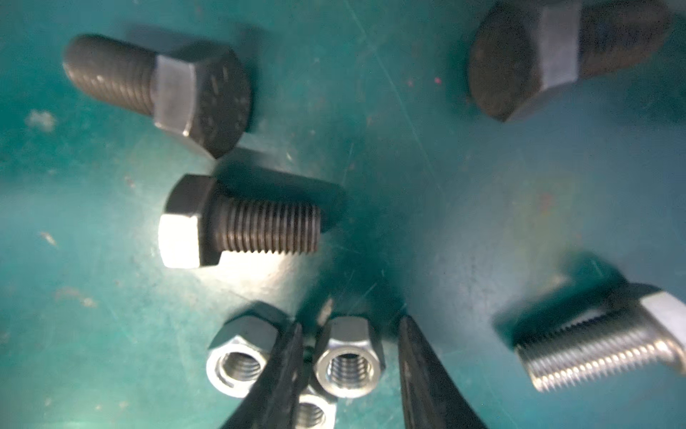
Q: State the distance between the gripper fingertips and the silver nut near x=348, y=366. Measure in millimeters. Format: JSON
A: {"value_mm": 6}
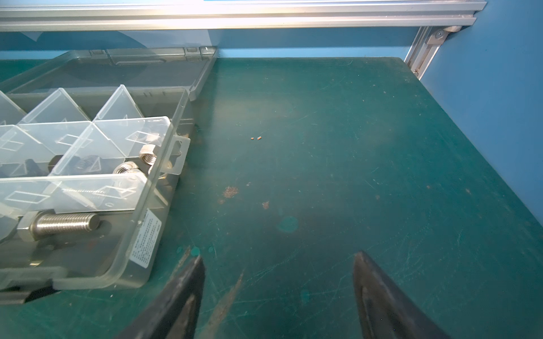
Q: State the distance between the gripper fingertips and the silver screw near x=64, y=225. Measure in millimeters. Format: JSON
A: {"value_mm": 209}
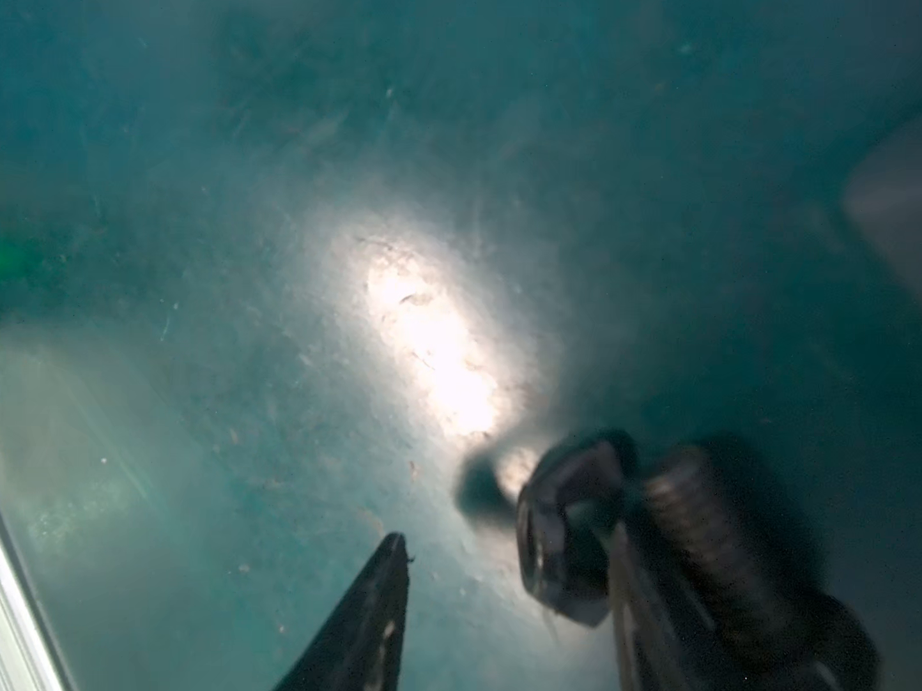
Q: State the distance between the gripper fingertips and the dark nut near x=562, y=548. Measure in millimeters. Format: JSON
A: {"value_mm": 12}
